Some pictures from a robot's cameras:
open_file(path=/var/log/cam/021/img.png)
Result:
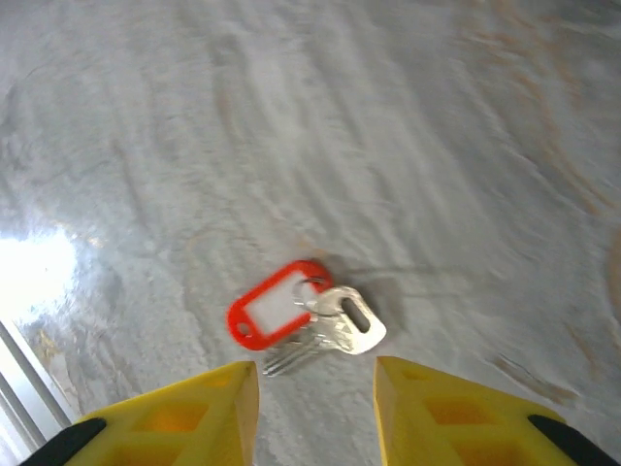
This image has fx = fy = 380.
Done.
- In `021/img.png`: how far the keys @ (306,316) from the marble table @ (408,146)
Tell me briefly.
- Around 2.7 inches, point to point.
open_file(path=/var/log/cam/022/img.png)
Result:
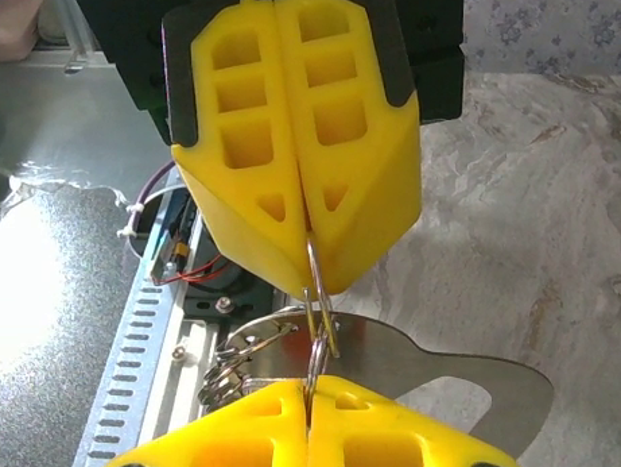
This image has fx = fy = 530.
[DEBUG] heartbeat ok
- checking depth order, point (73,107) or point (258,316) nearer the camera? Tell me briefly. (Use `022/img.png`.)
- Going with point (258,316).
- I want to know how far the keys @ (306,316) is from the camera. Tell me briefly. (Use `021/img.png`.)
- Estimated at 5.4 inches.
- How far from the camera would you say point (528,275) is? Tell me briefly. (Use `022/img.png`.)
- Point (528,275) sits about 17.4 inches away.
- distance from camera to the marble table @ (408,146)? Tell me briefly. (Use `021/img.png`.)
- The marble table @ (408,146) sits about 4.6 inches away.
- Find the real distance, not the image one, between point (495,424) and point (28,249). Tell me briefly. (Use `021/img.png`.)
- Just about 8.9 inches.
